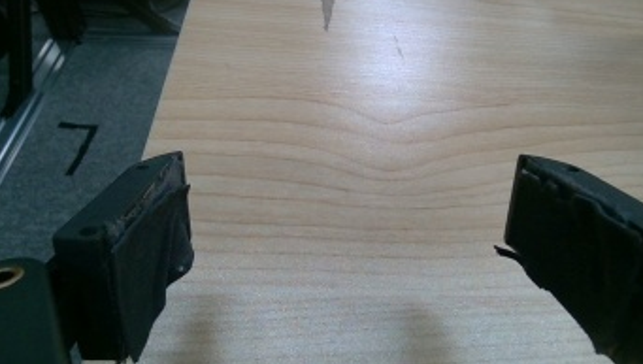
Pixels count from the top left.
(1) Along the viewing direction, how far away is pixel [304, 204] in centimetres? Return JSON.
Solution: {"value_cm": 13.6}
(2) Quick one: depth of pixel [27, 2] in centimetres? Return JSON.
Solution: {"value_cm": 88.9}
(3) Pixel [432, 63] is how far from the camera in centimetres? Return JSON.
Solution: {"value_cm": 19.5}
(4) Depth check: which is nearer the camera, pixel [400, 166] or pixel [515, 66]? Return JSON.
Solution: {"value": "pixel [400, 166]"}
(5) Pick the nearer of pixel [353, 49] and pixel [340, 191]. Return JSON.
Solution: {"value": "pixel [340, 191]"}
(6) how far between pixel [400, 166] and pixel [353, 49]
In centimetres, please. Return JSON.
Solution: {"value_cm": 7.3}
(7) Let me check the distance from pixel [432, 63] to pixel [340, 191]. In centimetres, please. Return JSON.
Solution: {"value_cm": 9.3}
